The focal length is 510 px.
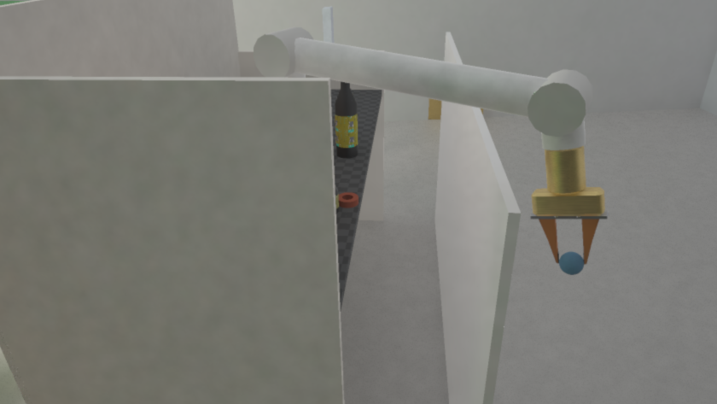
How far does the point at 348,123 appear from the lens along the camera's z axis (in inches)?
67.13

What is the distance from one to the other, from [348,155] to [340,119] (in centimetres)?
13.3

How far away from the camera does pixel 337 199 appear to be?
1400 mm

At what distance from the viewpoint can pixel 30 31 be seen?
1.141 meters

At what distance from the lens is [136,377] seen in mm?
1109

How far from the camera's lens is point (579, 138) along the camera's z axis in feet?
2.595

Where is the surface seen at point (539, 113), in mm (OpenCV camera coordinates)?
(279, -137, 784)

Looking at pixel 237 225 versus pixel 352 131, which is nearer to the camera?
pixel 237 225

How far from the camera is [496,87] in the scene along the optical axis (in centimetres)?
80.9

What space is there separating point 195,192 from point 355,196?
0.646 metres

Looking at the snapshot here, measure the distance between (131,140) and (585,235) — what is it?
0.768 metres

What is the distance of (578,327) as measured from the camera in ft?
6.843

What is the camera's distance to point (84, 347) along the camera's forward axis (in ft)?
3.545

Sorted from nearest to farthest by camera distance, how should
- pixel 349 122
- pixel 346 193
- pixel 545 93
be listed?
pixel 545 93 < pixel 346 193 < pixel 349 122

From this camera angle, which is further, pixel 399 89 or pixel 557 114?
pixel 399 89

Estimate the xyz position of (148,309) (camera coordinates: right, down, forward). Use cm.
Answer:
(-41.9, 21.5, 101.4)

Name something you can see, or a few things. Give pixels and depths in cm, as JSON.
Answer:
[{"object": "bottle", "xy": [346, 122], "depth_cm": 170.3}, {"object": "ball", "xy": [571, 263], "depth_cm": 85.6}]

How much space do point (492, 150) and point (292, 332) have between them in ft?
1.838
